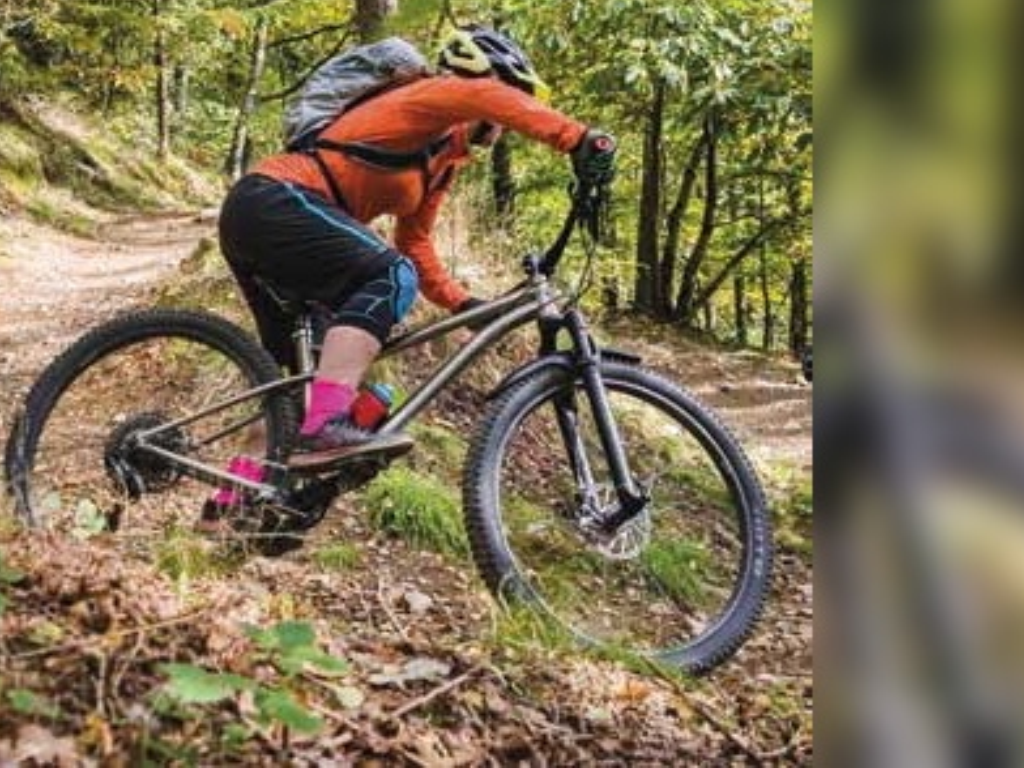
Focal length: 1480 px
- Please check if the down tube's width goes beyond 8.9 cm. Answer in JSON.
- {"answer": false}
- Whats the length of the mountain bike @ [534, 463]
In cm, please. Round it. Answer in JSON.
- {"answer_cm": 187}
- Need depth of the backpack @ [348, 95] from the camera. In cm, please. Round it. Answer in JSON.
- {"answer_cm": 353}
